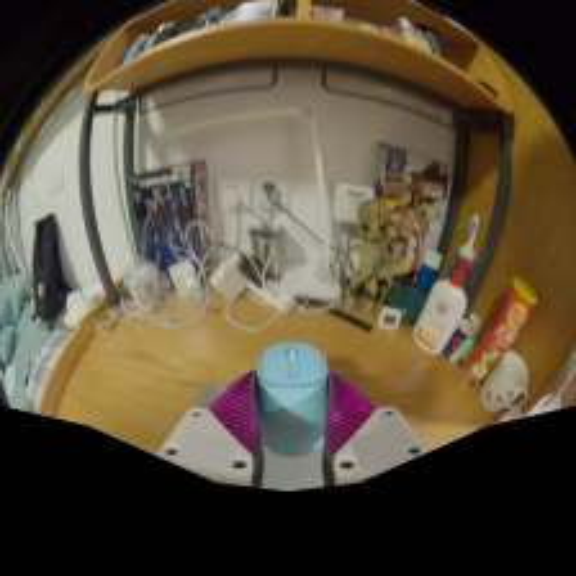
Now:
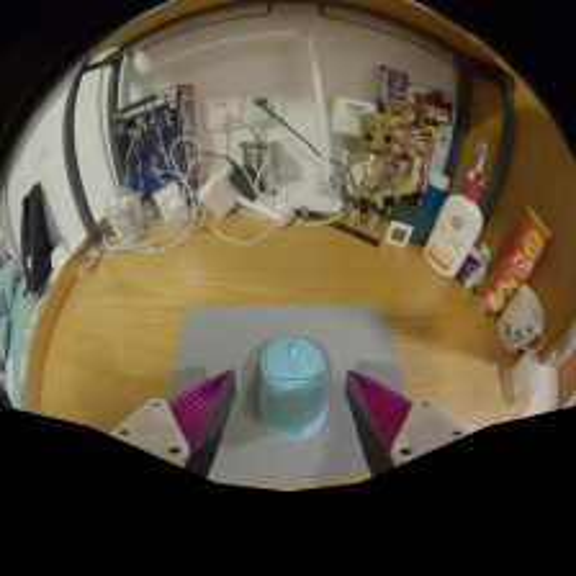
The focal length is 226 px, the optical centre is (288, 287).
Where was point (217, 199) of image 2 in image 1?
[228, 283]
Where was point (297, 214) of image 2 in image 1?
[298, 302]
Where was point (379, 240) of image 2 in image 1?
[371, 325]
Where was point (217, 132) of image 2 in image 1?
[228, 213]
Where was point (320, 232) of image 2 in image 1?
[319, 320]
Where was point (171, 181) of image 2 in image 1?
[186, 258]
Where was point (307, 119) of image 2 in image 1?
[310, 206]
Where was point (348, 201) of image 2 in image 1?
[345, 289]
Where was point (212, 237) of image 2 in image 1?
[223, 321]
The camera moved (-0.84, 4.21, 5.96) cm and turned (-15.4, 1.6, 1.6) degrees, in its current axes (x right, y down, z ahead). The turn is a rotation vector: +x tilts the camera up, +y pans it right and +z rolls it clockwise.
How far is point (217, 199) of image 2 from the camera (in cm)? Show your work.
Match in image 1: (228, 283)
Lens distortion: too large to triangulate
Depth ≈ 39.2 cm
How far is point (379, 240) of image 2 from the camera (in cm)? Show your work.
Match in image 1: (371, 325)
Lens distortion: too large to triangulate
Depth ≈ 39.7 cm
